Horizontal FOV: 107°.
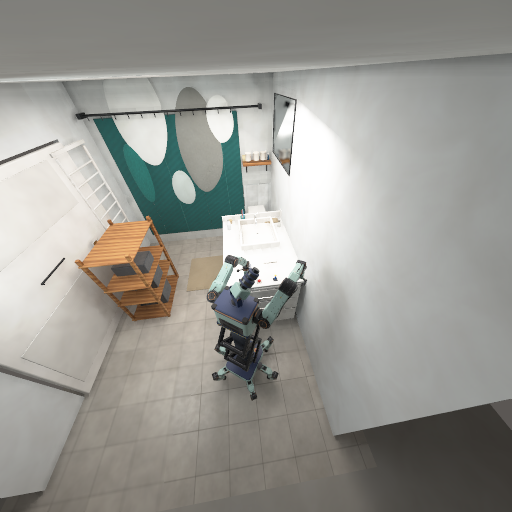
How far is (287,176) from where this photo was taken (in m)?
2.353

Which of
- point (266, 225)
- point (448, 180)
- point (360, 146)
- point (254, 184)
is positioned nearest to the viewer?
point (448, 180)

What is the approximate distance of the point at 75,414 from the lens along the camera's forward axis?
1.972 m

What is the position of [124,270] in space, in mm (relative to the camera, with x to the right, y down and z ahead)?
(-1626, 179, 2319)

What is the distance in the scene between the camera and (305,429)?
6.074 ft

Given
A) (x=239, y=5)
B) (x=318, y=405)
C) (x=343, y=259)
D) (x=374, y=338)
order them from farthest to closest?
(x=318, y=405) → (x=343, y=259) → (x=374, y=338) → (x=239, y=5)

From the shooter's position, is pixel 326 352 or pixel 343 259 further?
pixel 326 352

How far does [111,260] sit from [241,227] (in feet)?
5.297

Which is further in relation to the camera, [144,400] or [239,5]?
[144,400]

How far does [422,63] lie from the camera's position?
0.630 meters

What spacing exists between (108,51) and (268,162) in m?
3.157

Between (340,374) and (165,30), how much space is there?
191.1 centimetres

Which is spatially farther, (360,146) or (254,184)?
(254,184)

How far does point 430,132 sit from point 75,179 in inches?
126.68

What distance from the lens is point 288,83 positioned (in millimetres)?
1938

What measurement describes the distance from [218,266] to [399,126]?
10.056 feet

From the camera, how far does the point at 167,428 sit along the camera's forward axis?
74.37 inches

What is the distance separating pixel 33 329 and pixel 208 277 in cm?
199.2

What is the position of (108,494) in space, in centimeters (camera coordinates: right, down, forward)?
(-125.8, 203.3, 159.9)

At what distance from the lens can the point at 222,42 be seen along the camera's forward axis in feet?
0.447

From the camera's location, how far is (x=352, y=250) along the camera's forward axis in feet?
3.775

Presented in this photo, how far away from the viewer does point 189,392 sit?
2099 millimetres

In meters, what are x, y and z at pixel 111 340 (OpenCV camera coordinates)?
(-1.963, 1.148, 2.548)
